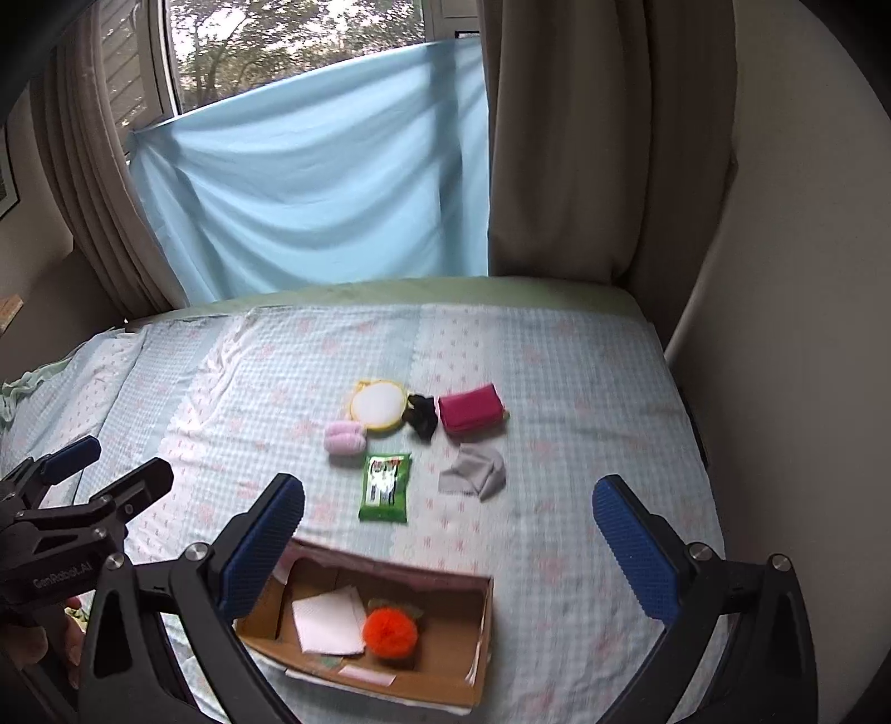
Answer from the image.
Going from the orange pom-pom at pixel (388, 632) to the cardboard box at pixel (450, 592) in camera left/right, up/down and forward/back terms: 74 mm right, 17 mm up and 72 mm forward.
The answer for where the grey cloth at pixel (478, 471) is vertically in the image relative to the orange pom-pom at pixel (388, 632) is up.
the on-screen vertical direction for getting the green wipes pack at pixel (385, 481) to the orange pom-pom at pixel (388, 632) is down
Against the grey cloth at pixel (478, 471), in depth from the camera, the orange pom-pom at pixel (388, 632) is closer.
toward the green wipes pack at pixel (385, 481), the camera-relative depth direction for the orange pom-pom at pixel (388, 632): farther
